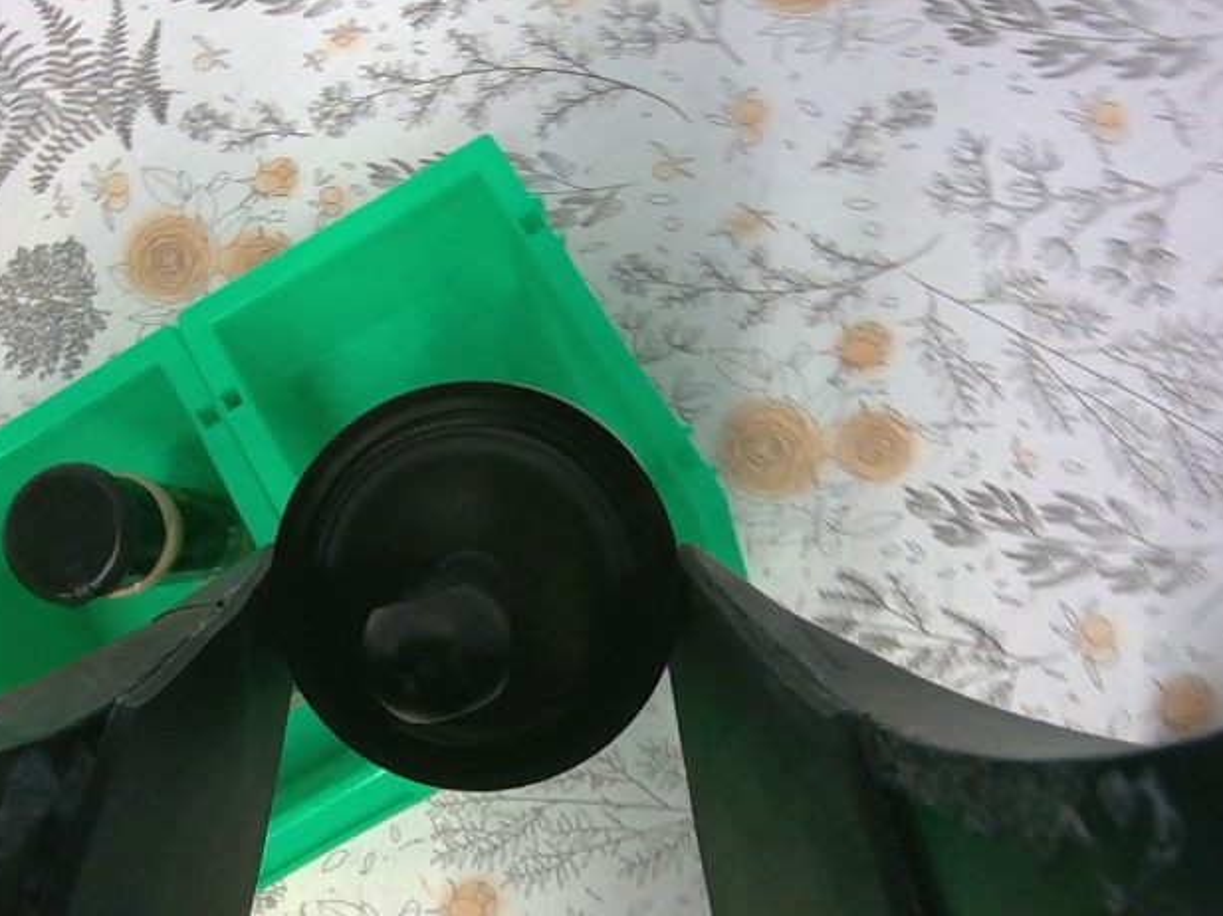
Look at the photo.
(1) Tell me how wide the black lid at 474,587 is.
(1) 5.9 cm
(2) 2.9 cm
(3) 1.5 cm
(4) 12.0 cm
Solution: (1) 5.9 cm
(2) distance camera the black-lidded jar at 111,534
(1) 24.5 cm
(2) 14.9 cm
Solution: (1) 24.5 cm
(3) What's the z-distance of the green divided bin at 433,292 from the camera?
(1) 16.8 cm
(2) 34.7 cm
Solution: (2) 34.7 cm
